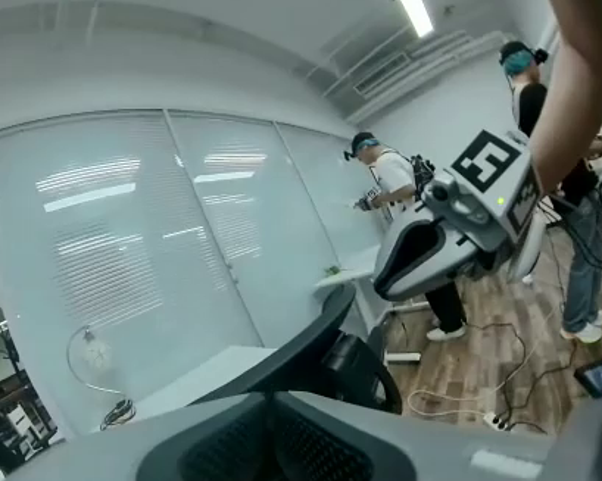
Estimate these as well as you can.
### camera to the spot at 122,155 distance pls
I'd estimate 38.5 in.

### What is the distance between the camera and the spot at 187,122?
I'd estimate 52.6 in.

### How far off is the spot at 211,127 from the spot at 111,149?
roughly 27.6 in

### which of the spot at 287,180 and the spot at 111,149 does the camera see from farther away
The more distant is the spot at 287,180.

